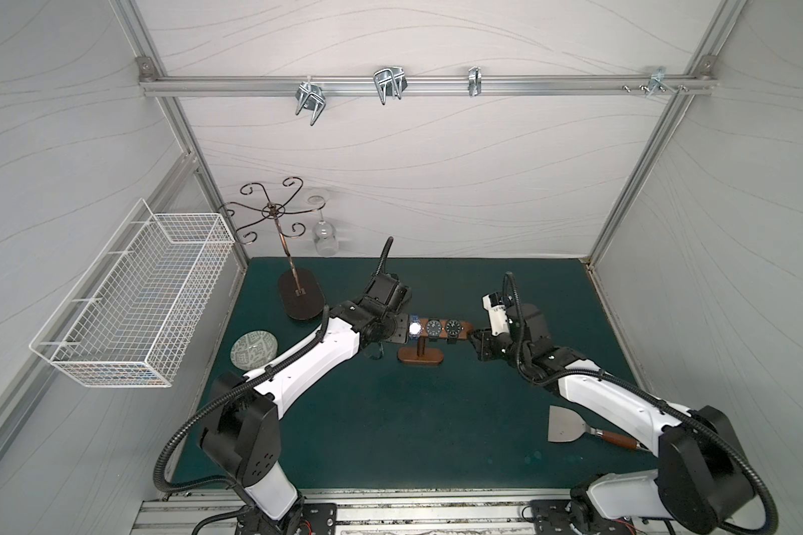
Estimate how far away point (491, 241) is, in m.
1.206
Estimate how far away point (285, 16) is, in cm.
73.7
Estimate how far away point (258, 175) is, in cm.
101.9
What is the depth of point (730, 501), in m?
0.429
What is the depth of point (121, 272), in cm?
68.7
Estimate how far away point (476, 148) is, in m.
0.955
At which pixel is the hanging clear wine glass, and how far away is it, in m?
(324, 233), 0.992 m
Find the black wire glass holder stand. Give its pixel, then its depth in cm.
(298, 286), 111.3 cm
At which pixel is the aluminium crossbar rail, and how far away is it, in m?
(163, 75), 0.811 m
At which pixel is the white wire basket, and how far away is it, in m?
(136, 312), 0.702 m
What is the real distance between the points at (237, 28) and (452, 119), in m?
0.494
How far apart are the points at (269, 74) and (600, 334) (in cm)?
111.0
